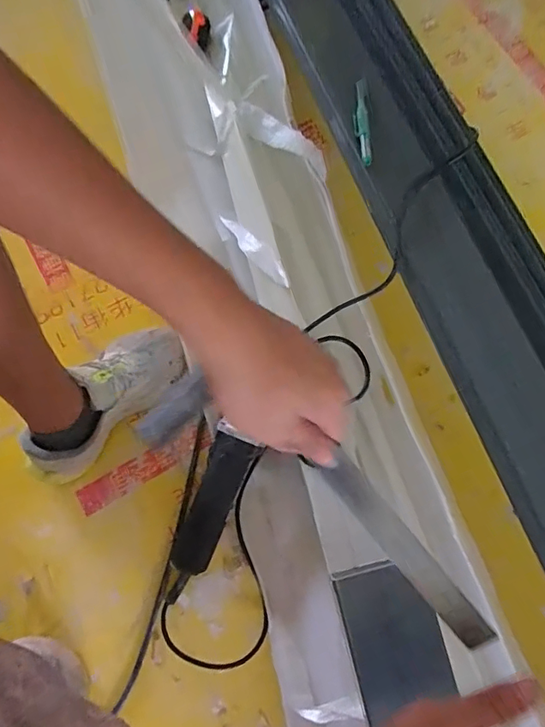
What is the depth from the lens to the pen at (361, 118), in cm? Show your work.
Edges: (358, 80), (365, 167)
True span parallel to the image plane ~ 12.0 cm
Span in pixels = sqrt((365 - 358)**2 + (167 - 80)**2) = 87 px
Focal length ~ 480 px
Depth = focal length * true span / span in pixels = 480 * 12.0 / 87 = 66.2 cm
